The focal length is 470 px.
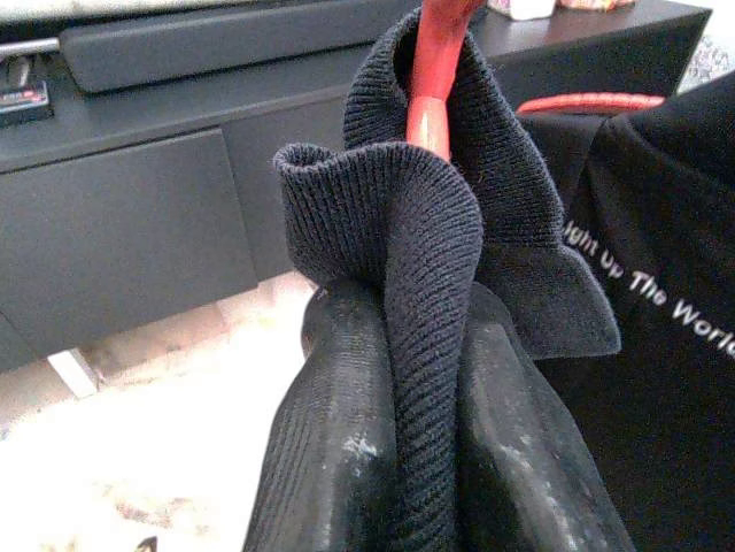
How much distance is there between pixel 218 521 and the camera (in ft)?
2.586

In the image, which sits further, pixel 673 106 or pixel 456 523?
pixel 673 106

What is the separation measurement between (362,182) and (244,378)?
3.214ft

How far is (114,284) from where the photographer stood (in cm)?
73.5

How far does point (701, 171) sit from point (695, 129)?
0.057ft

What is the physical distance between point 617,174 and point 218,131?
0.573 metres

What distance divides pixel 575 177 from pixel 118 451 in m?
0.936

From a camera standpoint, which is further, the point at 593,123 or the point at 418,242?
the point at 593,123

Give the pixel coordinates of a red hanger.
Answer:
(432, 69)

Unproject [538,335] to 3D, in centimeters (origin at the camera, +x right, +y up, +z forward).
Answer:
(4.2, -1.4, 11.7)

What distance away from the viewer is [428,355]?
0.203 feet

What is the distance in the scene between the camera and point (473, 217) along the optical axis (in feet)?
0.231

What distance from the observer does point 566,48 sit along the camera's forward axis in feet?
2.873

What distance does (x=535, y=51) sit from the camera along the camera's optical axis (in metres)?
0.846

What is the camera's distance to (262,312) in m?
1.124

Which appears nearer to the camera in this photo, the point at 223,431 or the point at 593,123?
the point at 593,123

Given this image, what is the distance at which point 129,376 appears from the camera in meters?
0.994

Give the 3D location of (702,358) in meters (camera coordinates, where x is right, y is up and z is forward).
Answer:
(0.156, -0.037, 0.219)
